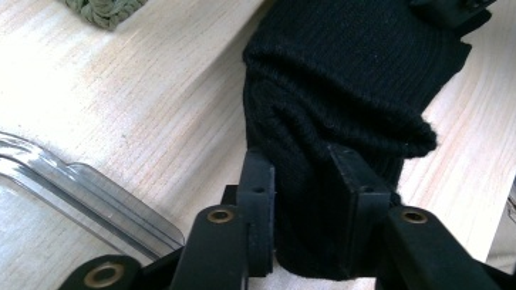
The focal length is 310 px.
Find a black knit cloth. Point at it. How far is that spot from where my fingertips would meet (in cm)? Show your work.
Where the fingertips would meet: pixel (306, 176), depth ≈ 11.2 cm
Black knit cloth: pixel (350, 64), depth ≈ 11.2 cm
Ahead = object depth − fingertip depth = 11.2 − 11.2 = 0.0 cm
Right of the fingertips ≈ 1.6 cm
Down from the fingertips ≈ -4.0 cm
Distance = √(ahead² + right² + down²) = √(0.0² + 1.6² + (-4.0)²) = 4.3 cm
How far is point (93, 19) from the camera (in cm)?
10.4
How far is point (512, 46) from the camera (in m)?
0.190
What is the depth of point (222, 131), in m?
0.118
